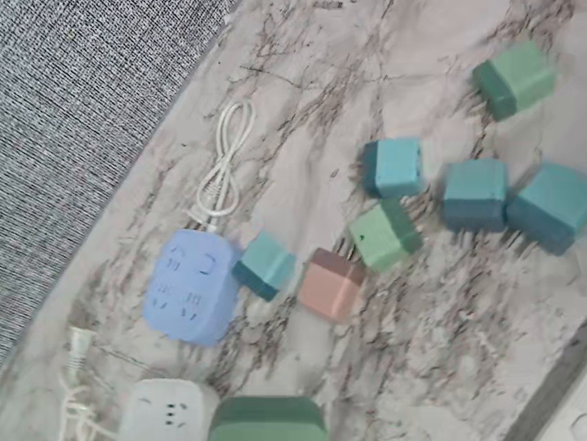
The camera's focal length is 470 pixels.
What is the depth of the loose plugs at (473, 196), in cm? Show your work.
True size: about 5.0 cm
Edge pixels: (472, 230), (475, 159)
Apparent size = sqrt((475 - 472)^2 + (230 - 159)^2) = 71 px
Distance from the camera = focal length * true size / apparent size = 470 * 5.0 / 71 = 33.1 cm
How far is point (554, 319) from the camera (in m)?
0.305
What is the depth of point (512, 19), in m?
0.400
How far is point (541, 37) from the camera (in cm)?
38.0
